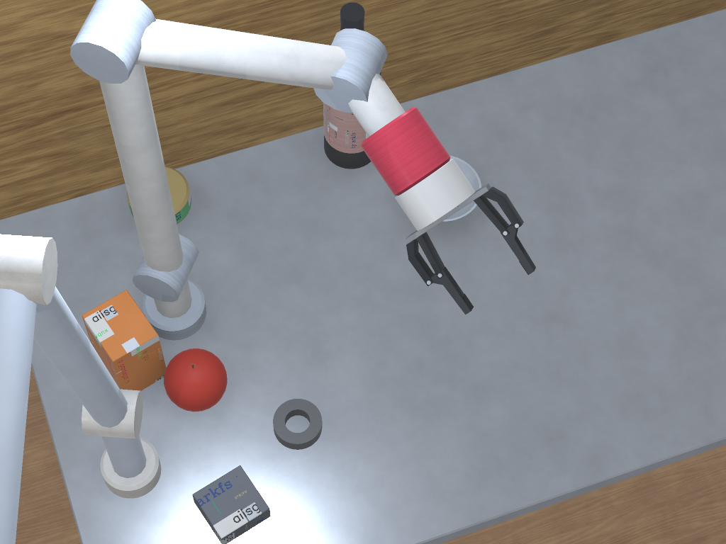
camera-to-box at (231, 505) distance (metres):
1.84
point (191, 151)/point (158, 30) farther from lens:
point (191, 151)
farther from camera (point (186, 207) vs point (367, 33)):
point (186, 207)
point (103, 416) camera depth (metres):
1.65
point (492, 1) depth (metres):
2.41
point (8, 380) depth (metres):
1.21
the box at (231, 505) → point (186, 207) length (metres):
0.43
